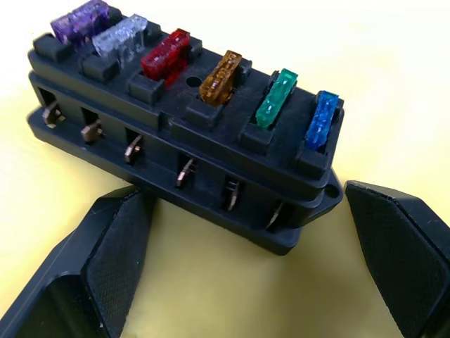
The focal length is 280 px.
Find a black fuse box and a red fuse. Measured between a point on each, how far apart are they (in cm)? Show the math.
Black fuse box: at (255, 181), depth ≈ 7.3 cm
Red fuse: at (166, 61), depth ≈ 7.5 cm
Offset across the image ≈ 4.0 cm
Depth offset = 7.5 − 7.3 = 0.2 cm
Straight-line distance = √(offset across the image² + depth offset²) = √(4.0² + 0.2²) = 4.0 cm
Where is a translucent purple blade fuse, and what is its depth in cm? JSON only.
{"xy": [319, 127], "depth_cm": 7.1}
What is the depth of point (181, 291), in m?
0.08
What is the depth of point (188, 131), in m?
0.07
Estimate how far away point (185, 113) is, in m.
0.07
